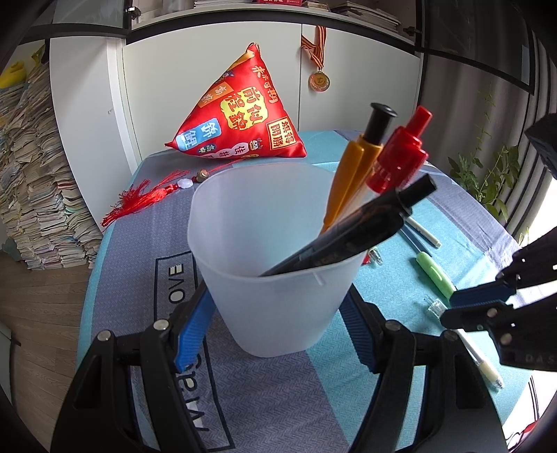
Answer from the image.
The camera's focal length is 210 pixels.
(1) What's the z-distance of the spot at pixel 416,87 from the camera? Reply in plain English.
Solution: It's roughly 24 in from the lens.
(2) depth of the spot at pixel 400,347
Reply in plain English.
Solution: Close to 2 in.
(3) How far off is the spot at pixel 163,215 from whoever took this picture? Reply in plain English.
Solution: It's about 9 in away.
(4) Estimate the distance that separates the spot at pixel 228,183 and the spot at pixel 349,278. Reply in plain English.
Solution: 3 in
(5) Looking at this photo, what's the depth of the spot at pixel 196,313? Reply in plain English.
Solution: I'd estimate 3 in.
